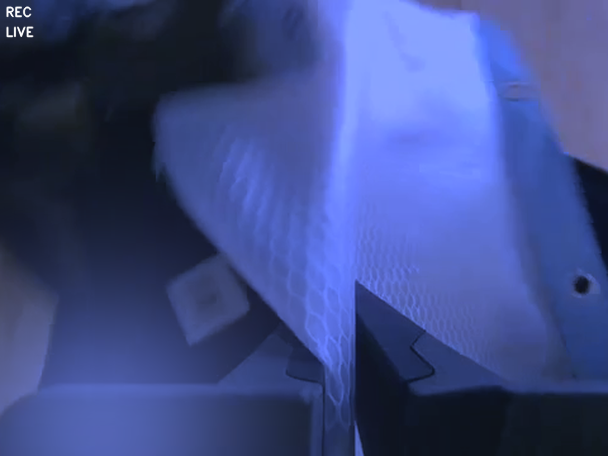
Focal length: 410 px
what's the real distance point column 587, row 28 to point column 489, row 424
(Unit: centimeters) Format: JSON {"answer_cm": 35.9}
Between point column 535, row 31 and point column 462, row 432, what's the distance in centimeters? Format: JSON {"answer_cm": 33.0}
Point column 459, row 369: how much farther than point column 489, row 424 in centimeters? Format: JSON {"answer_cm": 2.3}
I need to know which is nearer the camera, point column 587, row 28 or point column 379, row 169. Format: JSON {"answer": "point column 379, row 169"}
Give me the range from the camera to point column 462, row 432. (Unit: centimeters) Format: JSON {"answer_cm": 4.3}
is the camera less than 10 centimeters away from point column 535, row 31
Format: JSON {"answer": false}
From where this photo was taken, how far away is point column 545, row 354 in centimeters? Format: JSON {"answer_cm": 18.3}
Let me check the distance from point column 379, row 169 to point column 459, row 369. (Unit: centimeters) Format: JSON {"answer_cm": 15.6}
